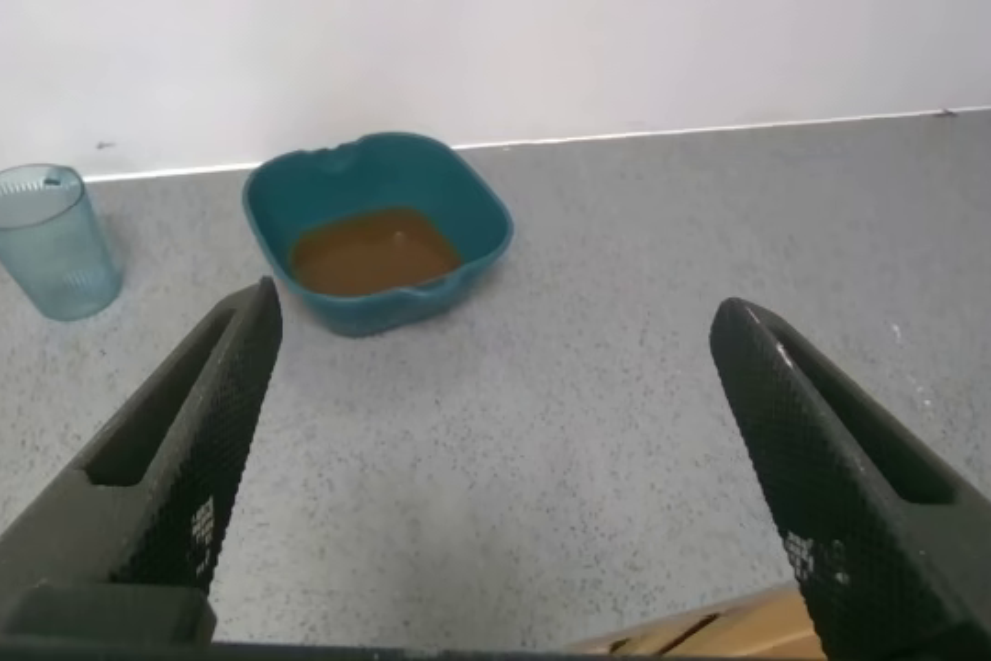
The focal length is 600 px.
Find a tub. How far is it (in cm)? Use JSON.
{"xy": [478, 210], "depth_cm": 55.6}
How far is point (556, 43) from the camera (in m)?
0.663
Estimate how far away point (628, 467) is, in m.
0.461
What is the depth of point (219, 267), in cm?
57.2
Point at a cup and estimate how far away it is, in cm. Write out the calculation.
Pixel: (43, 239)
Edges: (9, 271), (92, 204)
Apparent span = sqrt((92 - 9)^2 + (271 - 204)^2) = 107 px
Actual span: about 8.1 cm
Depth = focal length * actual span / apparent span = 600 * 8.1 / 107 = 45.4 cm
